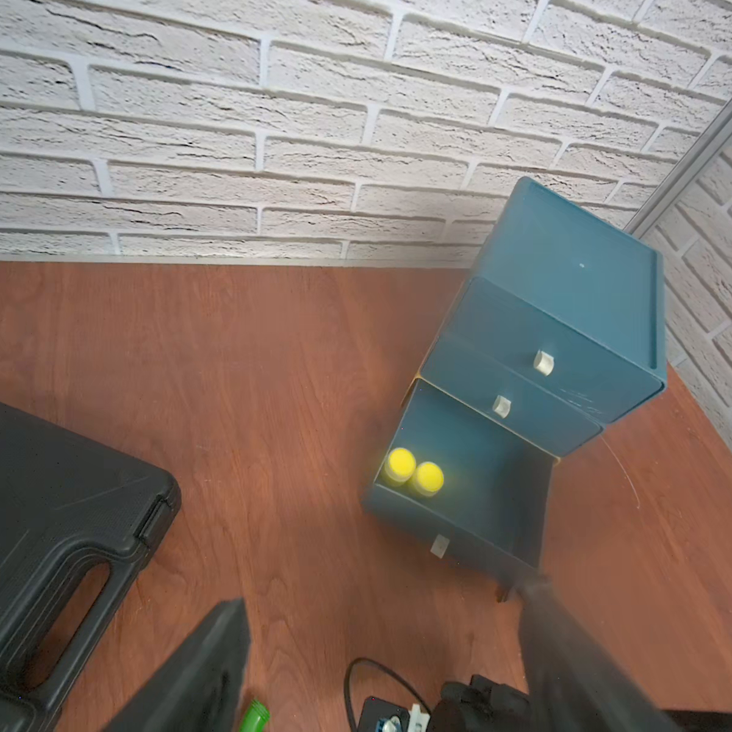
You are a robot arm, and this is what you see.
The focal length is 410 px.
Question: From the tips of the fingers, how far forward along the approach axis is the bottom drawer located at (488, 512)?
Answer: about 301 mm

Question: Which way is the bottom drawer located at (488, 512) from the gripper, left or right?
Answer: right

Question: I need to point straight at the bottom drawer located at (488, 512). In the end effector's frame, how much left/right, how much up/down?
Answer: right by 118 mm, then down by 264 mm

